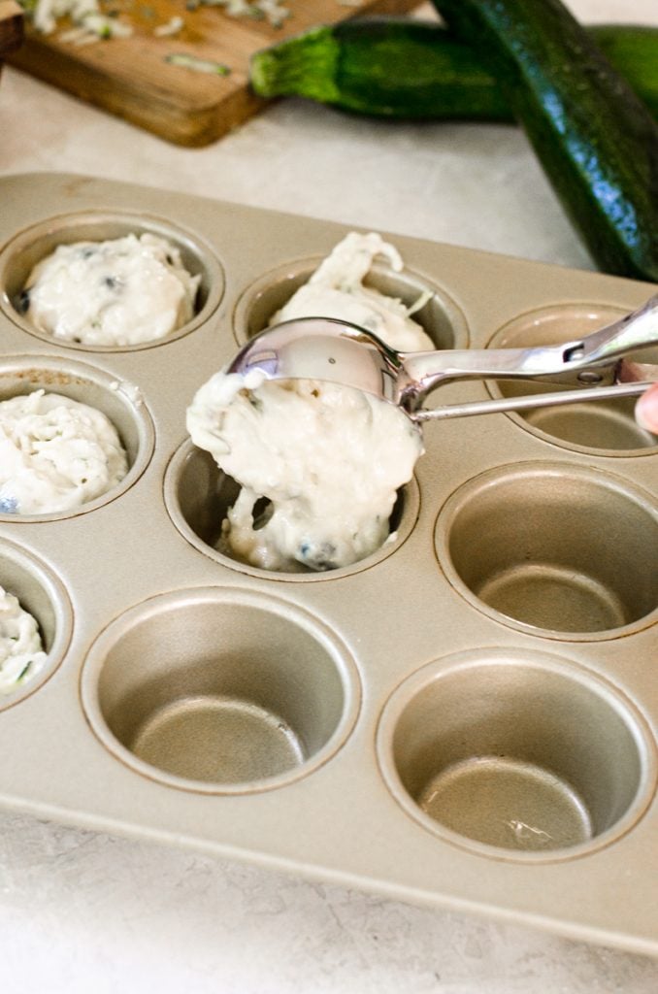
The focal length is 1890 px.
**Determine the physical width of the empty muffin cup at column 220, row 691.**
It's about 2.8 in across.

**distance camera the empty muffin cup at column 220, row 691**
Maybe 20.0 in.

